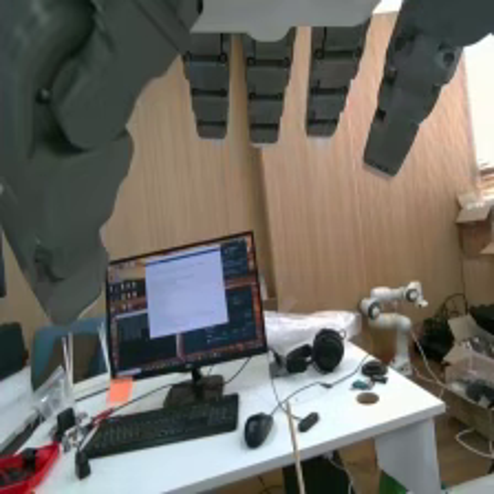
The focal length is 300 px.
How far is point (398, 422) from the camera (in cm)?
72.3
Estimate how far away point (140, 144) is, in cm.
261.7
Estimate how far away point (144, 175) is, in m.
2.609
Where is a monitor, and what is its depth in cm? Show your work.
Location: (188, 307)
Edge pixels: (109, 321), (260, 303)
Size in pixels = √((260 - 109)² + (321 - 303)²) = 152 px
Physical size ≈ 51.8 cm
Depth = focal length · physical size / size in pixels = 300 · 51.8 / 152 = 102.2 cm
